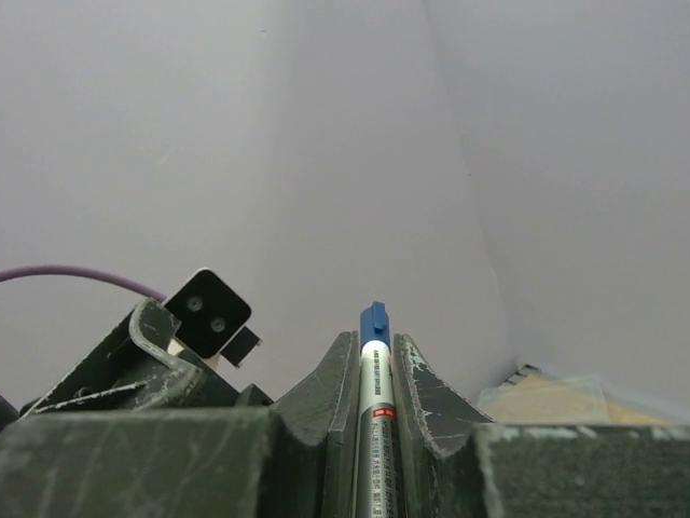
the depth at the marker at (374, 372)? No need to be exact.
Somewhere near 0.12 m.

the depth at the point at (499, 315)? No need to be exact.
Somewhere near 0.90 m.

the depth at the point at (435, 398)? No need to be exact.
Somewhere near 0.09 m.

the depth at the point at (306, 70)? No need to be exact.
Somewhere near 0.71 m.

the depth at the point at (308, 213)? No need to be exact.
Somewhere near 0.72 m.

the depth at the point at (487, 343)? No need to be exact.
Somewhere near 0.90 m.

